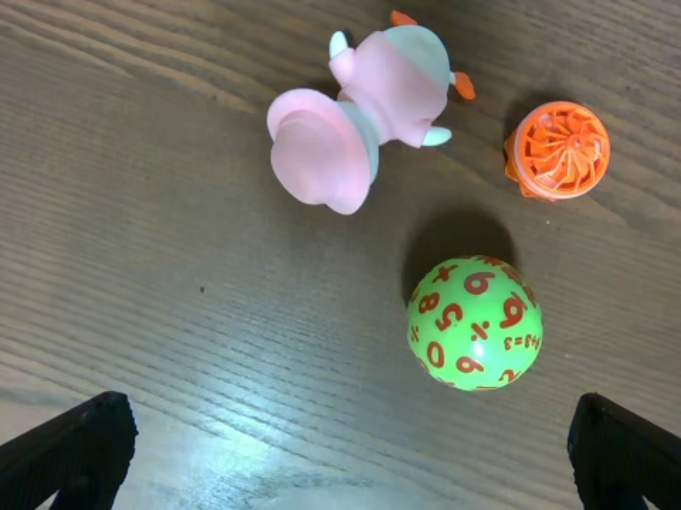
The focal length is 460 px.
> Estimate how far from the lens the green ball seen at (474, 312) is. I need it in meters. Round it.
The camera is 0.20 m from the green ball seen at (474, 312).
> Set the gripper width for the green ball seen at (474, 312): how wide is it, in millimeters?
Probably around 59 mm.
